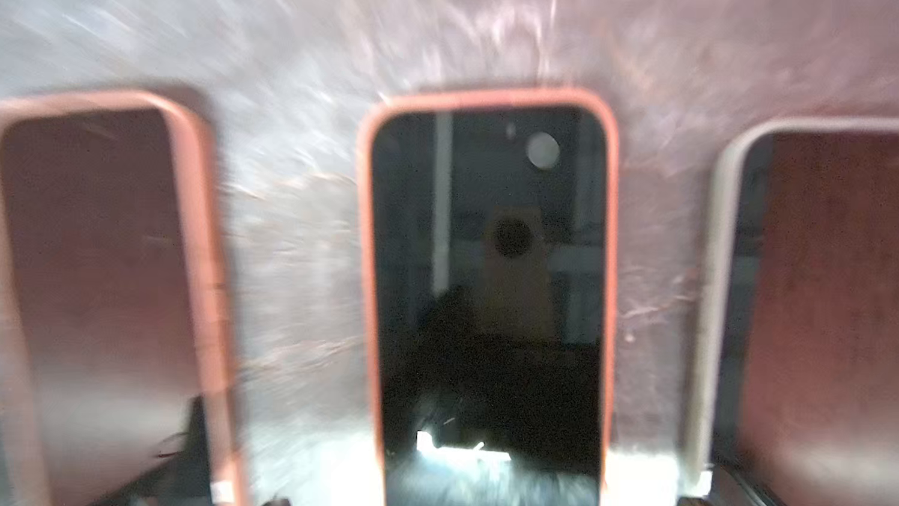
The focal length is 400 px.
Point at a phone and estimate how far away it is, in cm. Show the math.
Pixel: (486, 170)
Opposite edges: (368, 341), (612, 344)
Apparent size = √((612 − 368)² + (344 − 341)²) = 244 px
Actual size ≈ 7.8 cm
Distance from the camera = focal length × actual size ÷ apparent size = 400 × 7.8 ÷ 244 = 12.8 cm
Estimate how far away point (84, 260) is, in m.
0.134
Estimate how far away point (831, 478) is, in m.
0.128
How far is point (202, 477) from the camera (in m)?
0.140
